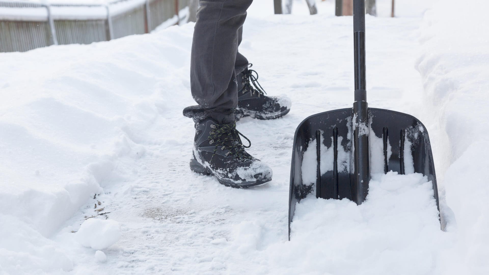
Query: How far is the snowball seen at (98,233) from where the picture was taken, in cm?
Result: 169.3
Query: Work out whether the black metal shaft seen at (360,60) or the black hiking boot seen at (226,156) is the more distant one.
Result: black hiking boot
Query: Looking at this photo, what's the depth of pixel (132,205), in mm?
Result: 1963
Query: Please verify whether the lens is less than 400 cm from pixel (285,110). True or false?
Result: True
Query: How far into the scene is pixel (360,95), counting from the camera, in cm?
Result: 179.9
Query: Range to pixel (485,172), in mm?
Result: 1536
